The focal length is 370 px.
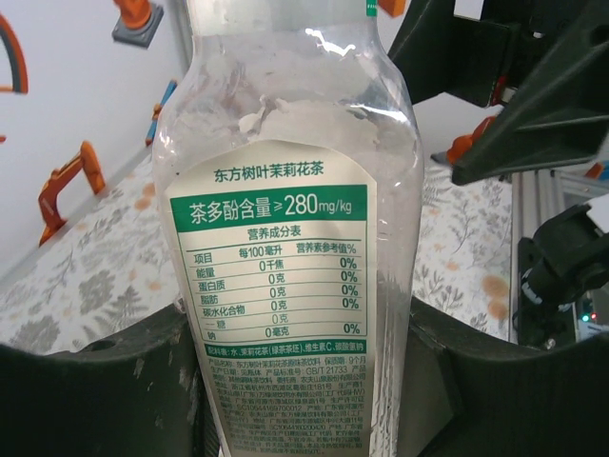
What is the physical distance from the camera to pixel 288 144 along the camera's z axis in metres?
0.072

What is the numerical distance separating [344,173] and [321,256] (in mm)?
18

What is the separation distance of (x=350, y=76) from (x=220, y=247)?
0.043 metres

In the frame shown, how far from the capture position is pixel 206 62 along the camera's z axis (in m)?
0.076

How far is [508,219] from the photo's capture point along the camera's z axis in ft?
2.128

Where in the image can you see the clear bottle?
[290,143]

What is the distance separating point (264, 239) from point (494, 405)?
0.160 feet

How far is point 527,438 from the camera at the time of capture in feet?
0.161

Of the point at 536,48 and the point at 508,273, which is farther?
the point at 508,273

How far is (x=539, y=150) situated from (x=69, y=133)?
27.26 inches

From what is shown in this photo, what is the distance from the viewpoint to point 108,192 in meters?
0.700

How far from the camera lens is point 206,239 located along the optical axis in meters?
0.077

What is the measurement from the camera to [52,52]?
0.566m

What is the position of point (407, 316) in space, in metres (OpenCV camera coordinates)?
(0.026, 0.021, 0.091)

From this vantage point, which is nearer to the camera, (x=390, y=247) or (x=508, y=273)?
(x=390, y=247)

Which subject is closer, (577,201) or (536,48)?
(536,48)

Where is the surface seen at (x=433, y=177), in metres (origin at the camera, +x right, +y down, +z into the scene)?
(0.257, -0.100, 0.722)

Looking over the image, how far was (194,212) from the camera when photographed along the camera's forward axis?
75 millimetres
